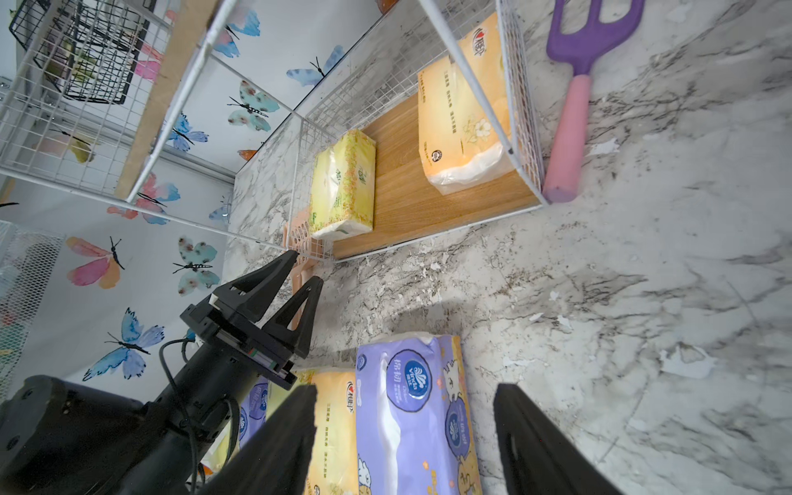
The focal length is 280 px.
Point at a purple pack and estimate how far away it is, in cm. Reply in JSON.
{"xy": [416, 449], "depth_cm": 21.7}
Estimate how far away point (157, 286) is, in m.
0.67
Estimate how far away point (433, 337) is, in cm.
23.6
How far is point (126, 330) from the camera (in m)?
0.61
